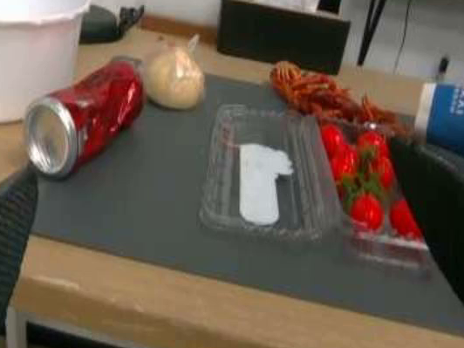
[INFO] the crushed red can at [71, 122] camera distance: 35.9 cm.
